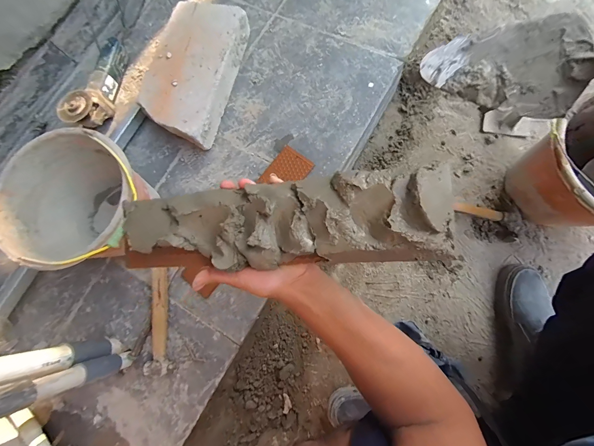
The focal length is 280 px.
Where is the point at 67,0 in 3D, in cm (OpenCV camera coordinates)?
(-64.7, -62.8, 77.7)

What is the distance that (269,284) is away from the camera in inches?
12.31

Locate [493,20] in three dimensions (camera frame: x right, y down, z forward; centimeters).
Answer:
(55.0, -56.6, 76.9)

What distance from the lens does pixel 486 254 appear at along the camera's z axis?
660mm

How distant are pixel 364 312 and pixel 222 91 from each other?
645 mm

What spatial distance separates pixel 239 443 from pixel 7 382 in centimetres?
47.5

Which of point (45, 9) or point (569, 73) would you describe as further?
point (45, 9)

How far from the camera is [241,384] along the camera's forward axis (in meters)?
0.688

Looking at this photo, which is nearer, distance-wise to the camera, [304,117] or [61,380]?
[61,380]

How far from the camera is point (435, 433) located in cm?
28.2

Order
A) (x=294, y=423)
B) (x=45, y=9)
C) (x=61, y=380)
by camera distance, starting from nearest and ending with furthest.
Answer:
1. (x=61, y=380)
2. (x=294, y=423)
3. (x=45, y=9)

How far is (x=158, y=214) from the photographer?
1.103ft

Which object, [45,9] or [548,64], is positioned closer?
[548,64]

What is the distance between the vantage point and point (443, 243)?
246 mm

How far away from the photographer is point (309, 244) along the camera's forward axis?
0.273m

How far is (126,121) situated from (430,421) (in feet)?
2.911

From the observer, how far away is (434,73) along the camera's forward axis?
0.903 feet

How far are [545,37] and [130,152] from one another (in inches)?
33.39

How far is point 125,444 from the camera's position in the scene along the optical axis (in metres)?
0.622

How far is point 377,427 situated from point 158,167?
731 millimetres

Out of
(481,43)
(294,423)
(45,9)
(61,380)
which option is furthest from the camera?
(45,9)

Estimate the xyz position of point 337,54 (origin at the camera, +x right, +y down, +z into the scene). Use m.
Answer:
(0.110, -0.459, 0.749)

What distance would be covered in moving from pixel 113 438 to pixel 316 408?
1.505ft
